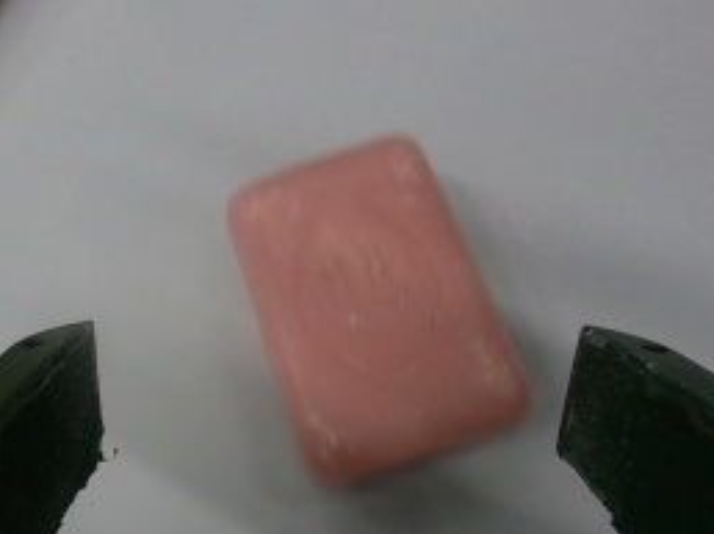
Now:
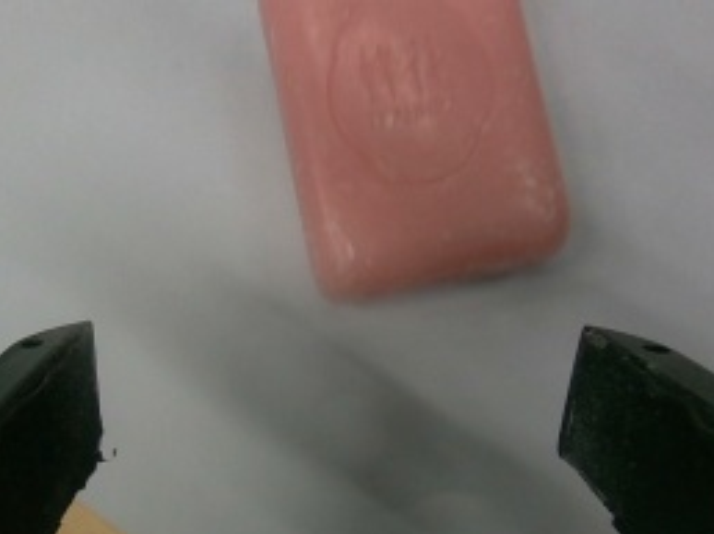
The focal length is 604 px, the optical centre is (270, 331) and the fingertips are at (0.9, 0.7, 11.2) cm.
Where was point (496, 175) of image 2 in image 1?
[455, 357]
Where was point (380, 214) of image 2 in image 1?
[356, 404]
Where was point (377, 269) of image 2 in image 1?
[360, 455]
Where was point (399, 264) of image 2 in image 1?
[380, 449]
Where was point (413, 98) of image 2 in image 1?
[371, 299]
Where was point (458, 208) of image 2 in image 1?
[425, 391]
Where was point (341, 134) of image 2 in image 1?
[313, 336]
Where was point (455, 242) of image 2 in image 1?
[428, 422]
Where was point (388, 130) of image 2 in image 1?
[353, 328]
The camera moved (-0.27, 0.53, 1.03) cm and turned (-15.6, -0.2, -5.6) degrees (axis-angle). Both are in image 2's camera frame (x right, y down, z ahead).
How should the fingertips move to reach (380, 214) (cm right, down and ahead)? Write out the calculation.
In image 1: (356, 404)
Lens distortion: small
Without the rotation = (356, 404) rotated by (15.6, 0.2, 5.6) degrees = (359, 247)
Parallax in y = 247 - 214 = 33 px
Pixels from centre = 247 - 331 = -84 px
Depth = (focal length × move down - pixels from centre × move ahead) / parallax = (604 × 0.53 - (-84) × 1.03) / 33 = (320.12 - (-86.52)) / 33 = 406.64 / 33 = 12.3 cm
Right of the camera = (x - centre x) × depth / focal length = (380 - 270) × 12.3 / 604 = 2.2 cm
Down from the camera = (y - centre y) × depth / focal length = (214 - 331) × 12.3 / 604 = -2.4 cm
Offset = (right, down, depth) - fingertips = (2.2, -2.4, 12.3) - (0.9, 0.7, 11.2) = (1.3, -3.1, 1.1) cm
If I closed now, would that point be between the fingertips? no
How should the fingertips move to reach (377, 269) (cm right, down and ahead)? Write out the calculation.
In image 1: (360, 455)
Lens distortion: small
Without the rotation = (360, 455) rotated by (15.6, 0.2, 5.6) degrees = (356, 297)
Parallax in y = 297 - 269 = 28 px
Pixels from centre = 297 - 331 = -34 px
Depth = (focal length × move down - pixels from centre × move ahead) / parallax = (604 × 0.53 - (-34) × 1.03) / 28 = (320.12 - (-35.02)) / 28 = 355.14 / 28 = 12.7 cm
Right of the camera = (x - centre x) × depth / focal length = (377 - 270) × 12.7 / 604 = 2.2 cm
Down from the camera = (y - centre y) × depth / focal length = (269 - 331) × 12.7 / 604 = -1.3 cm
Offset = (right, down, depth) - fingertips = (2.2, -1.3, 12.7) - (0.9, 0.7, 11.2) = (1.3, -2.0, 1.5) cm
If I closed now, would that point be between the fingertips? no
